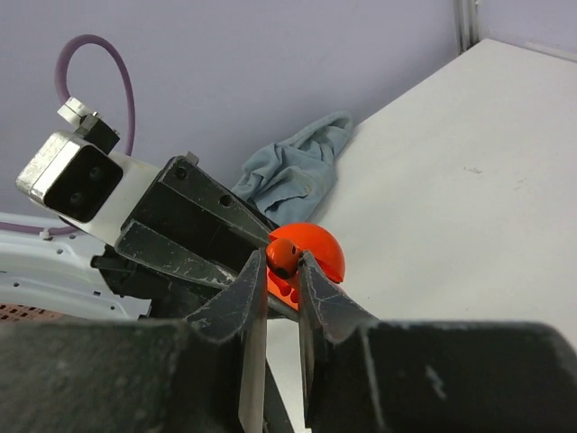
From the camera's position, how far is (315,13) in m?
0.63

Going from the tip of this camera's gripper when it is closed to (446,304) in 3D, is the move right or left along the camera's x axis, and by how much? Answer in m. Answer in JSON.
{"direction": "right", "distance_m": 0.206}

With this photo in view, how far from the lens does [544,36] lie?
62.5cm

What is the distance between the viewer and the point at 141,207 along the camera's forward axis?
0.702 ft

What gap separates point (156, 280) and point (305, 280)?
25.8 cm

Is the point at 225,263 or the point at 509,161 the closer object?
the point at 225,263

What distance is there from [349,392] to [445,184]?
572 mm

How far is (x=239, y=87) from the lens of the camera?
2.153ft

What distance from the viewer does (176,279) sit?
211 millimetres

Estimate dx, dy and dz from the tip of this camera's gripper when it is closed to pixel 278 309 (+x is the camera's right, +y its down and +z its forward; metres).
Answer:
(-0.004, 0.032, 0.036)

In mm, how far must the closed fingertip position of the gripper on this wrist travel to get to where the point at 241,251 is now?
100

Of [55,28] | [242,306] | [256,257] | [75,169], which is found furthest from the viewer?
[55,28]

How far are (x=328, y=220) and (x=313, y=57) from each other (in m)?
0.32

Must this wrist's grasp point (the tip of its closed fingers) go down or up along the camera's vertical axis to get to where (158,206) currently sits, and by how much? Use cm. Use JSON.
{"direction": "up", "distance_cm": 2.4}

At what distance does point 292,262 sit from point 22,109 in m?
0.62

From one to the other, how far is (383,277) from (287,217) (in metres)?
0.19

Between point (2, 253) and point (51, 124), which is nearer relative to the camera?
point (2, 253)

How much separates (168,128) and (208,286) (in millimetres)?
527

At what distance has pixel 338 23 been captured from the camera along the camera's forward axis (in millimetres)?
653

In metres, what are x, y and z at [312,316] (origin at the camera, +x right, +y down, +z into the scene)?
(0.006, 0.023, 0.081)

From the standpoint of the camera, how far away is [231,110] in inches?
26.63

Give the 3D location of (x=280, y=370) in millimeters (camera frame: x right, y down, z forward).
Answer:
(-11, 216, 497)

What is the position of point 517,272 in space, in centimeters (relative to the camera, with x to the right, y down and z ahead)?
(28.8, 6.9, 43.8)

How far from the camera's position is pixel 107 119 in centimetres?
60.2

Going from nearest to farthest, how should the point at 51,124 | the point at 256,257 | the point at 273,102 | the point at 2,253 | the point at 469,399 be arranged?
the point at 469,399 < the point at 256,257 < the point at 2,253 < the point at 51,124 < the point at 273,102

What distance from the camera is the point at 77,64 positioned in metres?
0.54

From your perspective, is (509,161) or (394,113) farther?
(394,113)
